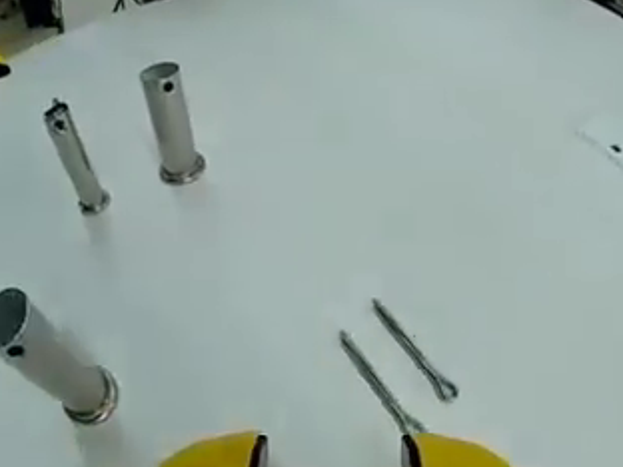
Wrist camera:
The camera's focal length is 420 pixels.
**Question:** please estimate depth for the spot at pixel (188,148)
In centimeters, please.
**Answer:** 20.9

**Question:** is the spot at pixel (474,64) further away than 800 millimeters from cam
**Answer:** No

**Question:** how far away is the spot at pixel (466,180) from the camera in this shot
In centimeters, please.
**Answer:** 22.8

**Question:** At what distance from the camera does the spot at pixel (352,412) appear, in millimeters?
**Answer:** 144

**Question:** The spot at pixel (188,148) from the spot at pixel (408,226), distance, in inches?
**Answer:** 4.6

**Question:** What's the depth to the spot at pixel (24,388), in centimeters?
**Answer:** 14.1

